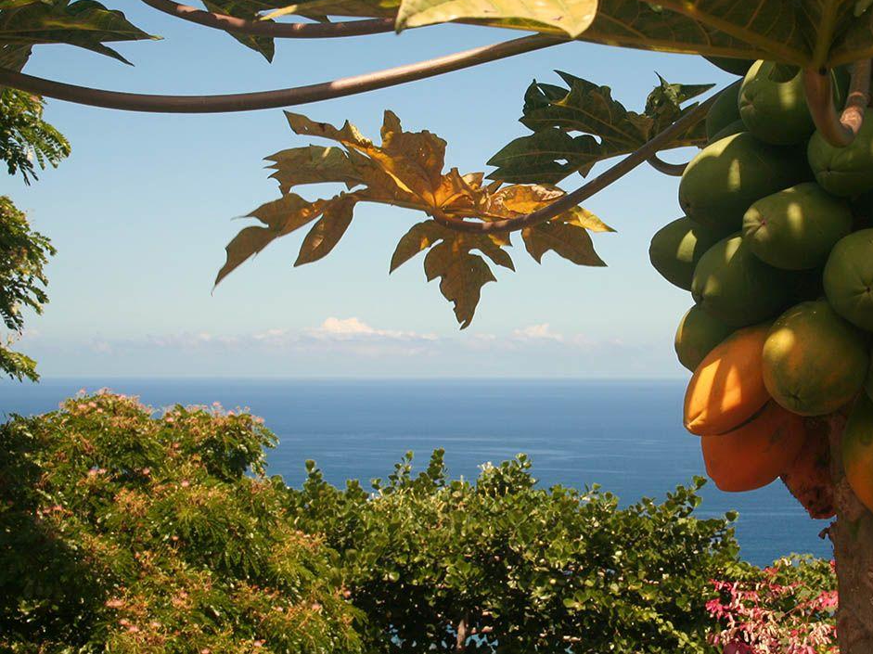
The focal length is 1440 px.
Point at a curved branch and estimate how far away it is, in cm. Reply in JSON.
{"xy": [588, 185], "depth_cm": 193.7}
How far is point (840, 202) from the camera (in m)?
1.62
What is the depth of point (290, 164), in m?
1.89
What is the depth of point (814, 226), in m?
1.58
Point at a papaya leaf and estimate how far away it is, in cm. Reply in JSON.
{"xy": [413, 191], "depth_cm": 196.7}
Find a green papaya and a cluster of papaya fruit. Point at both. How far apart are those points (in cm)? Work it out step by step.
Green papaya: at (735, 179), depth ≈ 166.4 cm
Cluster of papaya fruit: at (872, 299), depth ≈ 150.4 cm
Gap across the image ≈ 18.5 cm
Depth gap = 166.4 − 150.4 = 16.0 cm
Total distance = √(gap across the image² + depth gap²) = √(18.5² + 16.0²) = 24.5 cm
